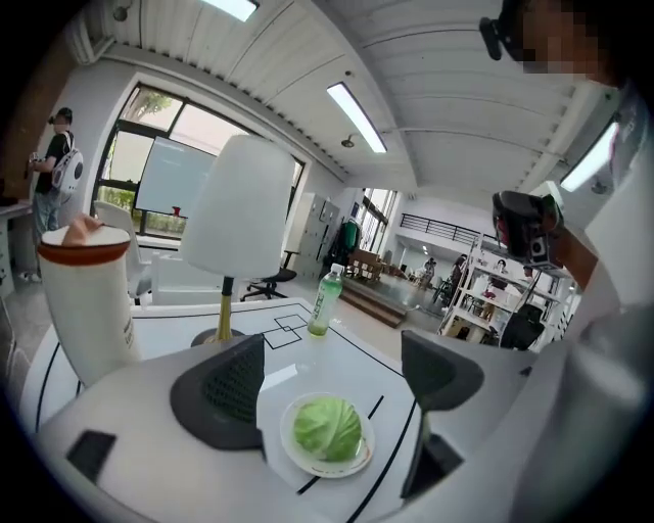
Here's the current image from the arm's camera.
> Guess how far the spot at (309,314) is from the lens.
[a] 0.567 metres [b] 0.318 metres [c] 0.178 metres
a
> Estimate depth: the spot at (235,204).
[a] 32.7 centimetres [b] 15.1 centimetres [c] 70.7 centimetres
b
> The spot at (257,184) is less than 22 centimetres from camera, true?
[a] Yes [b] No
a
